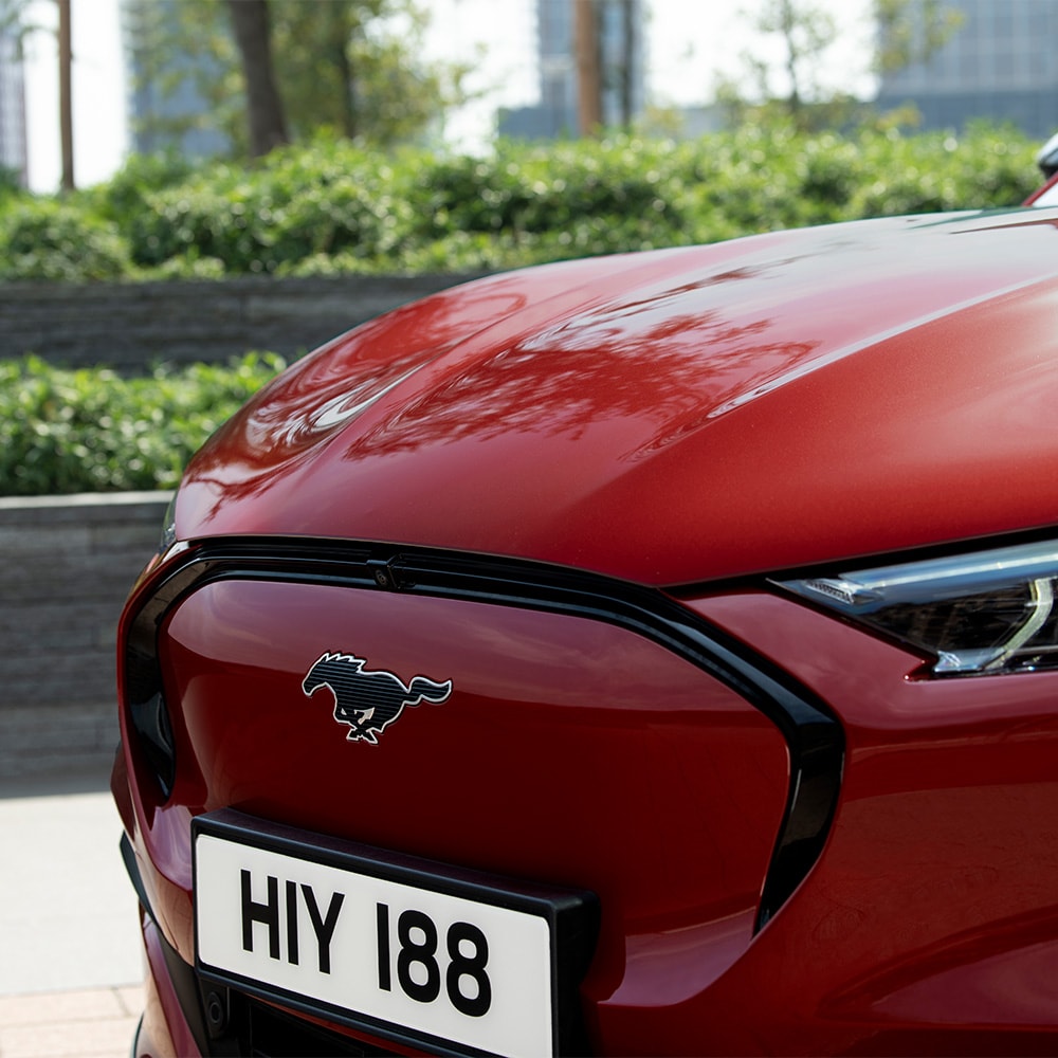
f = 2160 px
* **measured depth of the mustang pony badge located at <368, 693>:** 1.81 meters
